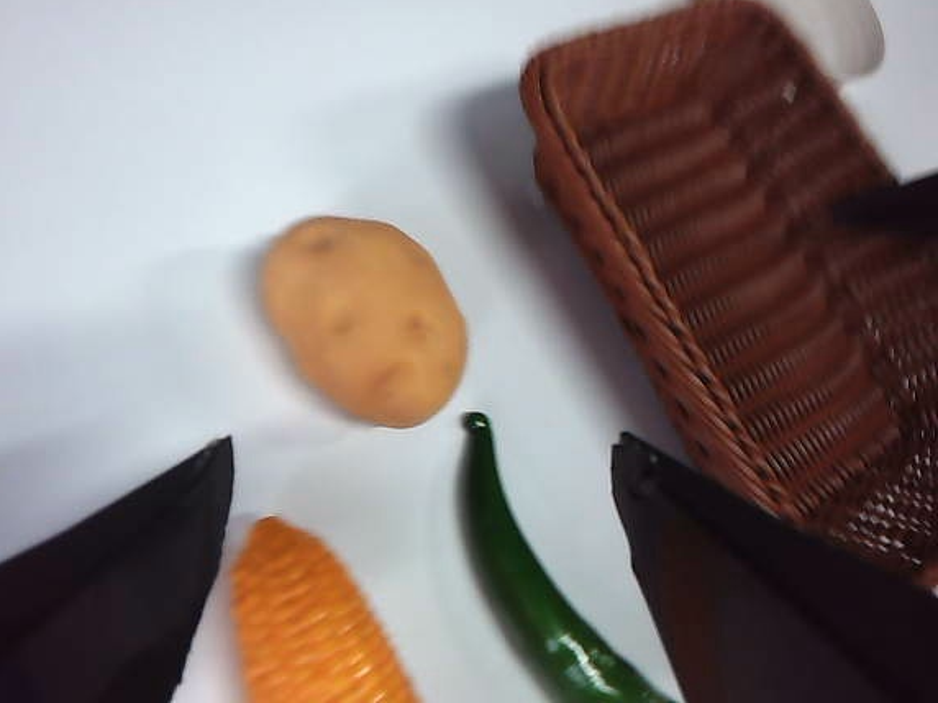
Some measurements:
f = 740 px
For a two-finger grasp, how wide is the potato? 6.9 centimeters.
Please tell me the depth of the potato as seen from the camera. 26.1 centimeters.
Which is further into the scene, the corn or the cucumber? The cucumber.
dist the corn at pixel (315, 620) to the cucumber at pixel (528, 589)? 9.6 centimeters.
